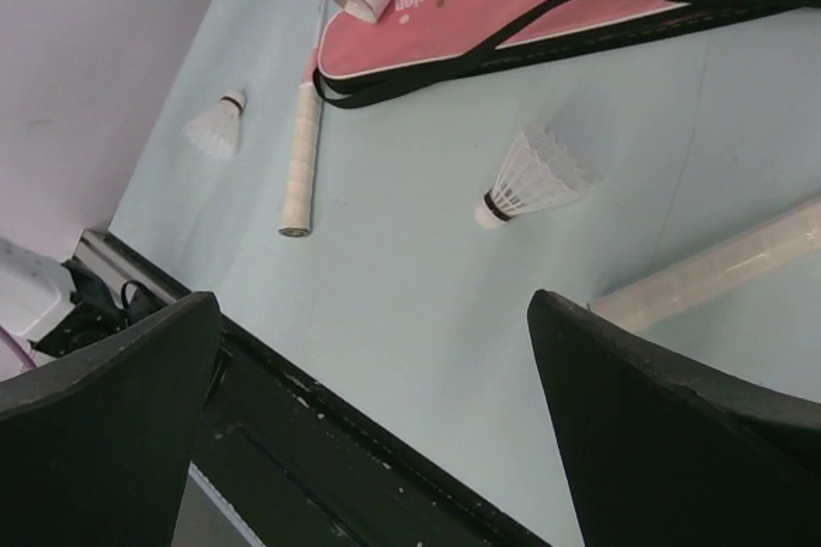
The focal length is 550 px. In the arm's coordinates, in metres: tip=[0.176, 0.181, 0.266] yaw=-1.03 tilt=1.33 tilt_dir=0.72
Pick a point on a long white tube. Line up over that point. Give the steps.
Long white tube: pixel (782, 241)
Where the gripper would land: (617, 389)
Offset right in the picture ≈ 0.101 m
Offset up in the picture ≈ 0.068 m
Picture right, in the arm's axes = (cos(yaw), sin(yaw)) = (cos(-1.03), sin(-1.03)) = (0.515, -0.857)
Picture up, in the arm's axes = (-sin(yaw), cos(yaw)) = (0.857, 0.515)
Move = offset right × picture right + offset up × picture up = 0.101 × (0.515, -0.857) + 0.068 × (0.857, 0.515) = (0.110, -0.052) m
Goal = tip + move = (0.176, 0.181) + (0.110, -0.052) = (0.286, 0.129) m
Distance to move = √(0.110² + (-0.052)²) = 0.122 m
Lined up before moving (within 0.02 m)? 0.122 ≥ 0.02, so no
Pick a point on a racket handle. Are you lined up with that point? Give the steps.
Racket handle: pixel (301, 177)
Where the gripper would land: (617, 389)
Offset right in the picture ≈ -0.256 m
Offset up in the picture ≈ 0.217 m
Picture right, in the arm's axes = (cos(yaw), sin(yaw)) = (cos(-1.03), sin(-1.03)) = (0.515, -0.857)
Picture up, in the arm's axes = (-sin(yaw), cos(yaw)) = (0.857, 0.515)
Move = offset right × picture right + offset up × picture up = -0.256 × (0.515, -0.857) + 0.217 × (0.857, 0.515) = (0.054, 0.331) m
Goal = tip + move = (0.176, 0.181) + (0.054, 0.331) = (0.230, 0.512) m
Distance to move = √(0.054² + 0.331²) = 0.335 m
Lined up (within 0.02 m)? 0.335 ≥ 0.02, so no
